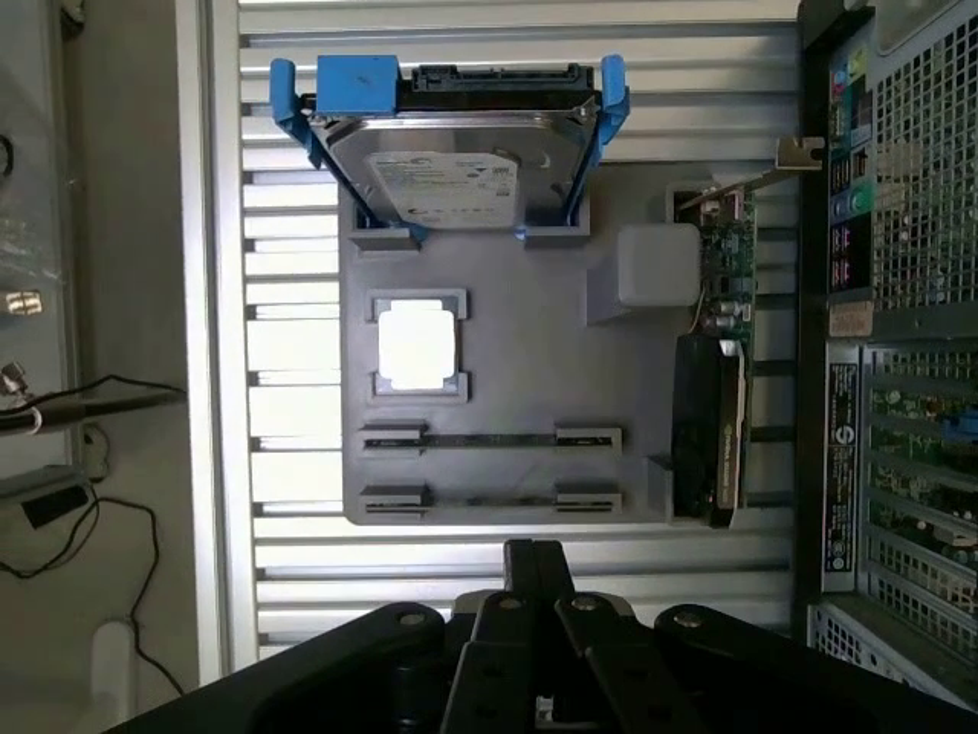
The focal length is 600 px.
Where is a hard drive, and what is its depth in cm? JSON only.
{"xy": [439, 146], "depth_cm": 22.0}
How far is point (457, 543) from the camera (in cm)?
36.1
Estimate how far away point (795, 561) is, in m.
0.345
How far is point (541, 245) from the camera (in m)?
0.338
